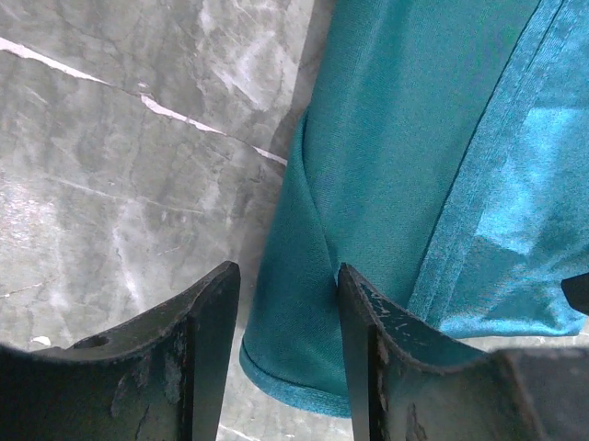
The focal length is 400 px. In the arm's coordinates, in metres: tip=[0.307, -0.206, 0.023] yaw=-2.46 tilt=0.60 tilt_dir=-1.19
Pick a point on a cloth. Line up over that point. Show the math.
Cloth: pixel (547, 82)
Where the gripper would land: (287, 269)
Offset right in the picture ≈ 0.102 m
Offset up in the picture ≈ 0.069 m
Picture right, in the arm's axes = (cos(yaw), sin(yaw)) = (cos(-2.46), sin(-2.46)) = (-0.777, -0.630)
Picture up, in the arm's axes = (-sin(yaw), cos(yaw)) = (0.630, -0.777)
Move = offset right * picture right + offset up * picture up = 0.102 * (-0.777, -0.630) + 0.069 * (0.630, -0.777) = (-0.036, -0.118) m
Target = tip + move = (0.307, -0.206) + (-0.036, -0.118) = (0.271, -0.324) m
Distance to move = sqrt((-0.036)^2 + (-0.118)^2) = 0.123 m
Lined up already (within 0.02 m)? 0.123 >= 0.02, so no
